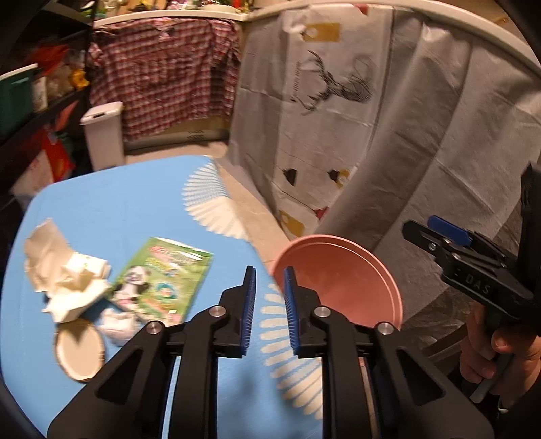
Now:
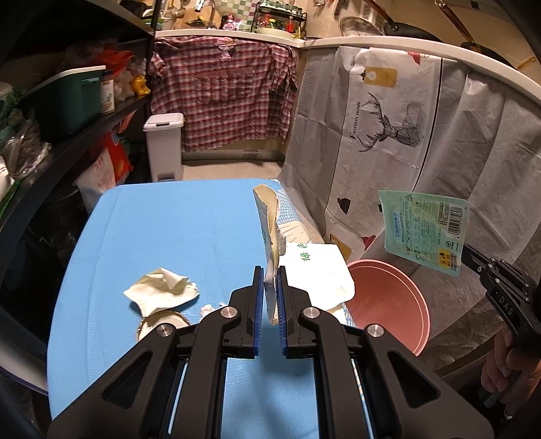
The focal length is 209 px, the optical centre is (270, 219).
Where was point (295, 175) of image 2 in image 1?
[240, 152]
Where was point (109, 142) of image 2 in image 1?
[46, 142]
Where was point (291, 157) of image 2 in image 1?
[236, 133]
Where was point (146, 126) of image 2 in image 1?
[83, 119]
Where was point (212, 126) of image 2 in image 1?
[153, 111]
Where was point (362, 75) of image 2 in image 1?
[302, 33]
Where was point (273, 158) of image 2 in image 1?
[219, 137]
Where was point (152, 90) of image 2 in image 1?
[91, 82]
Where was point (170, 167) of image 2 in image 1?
[112, 159]
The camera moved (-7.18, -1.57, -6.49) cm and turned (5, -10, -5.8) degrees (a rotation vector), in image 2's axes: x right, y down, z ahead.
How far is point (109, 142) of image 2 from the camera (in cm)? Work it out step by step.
In image 1: (46, 142)
Lens distortion: too large to triangulate
Depth by eye: about 56.9 cm
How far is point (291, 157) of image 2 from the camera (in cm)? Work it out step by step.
In image 1: (236, 133)
Lens distortion: too large to triangulate
Depth by eye: about 110.8 cm
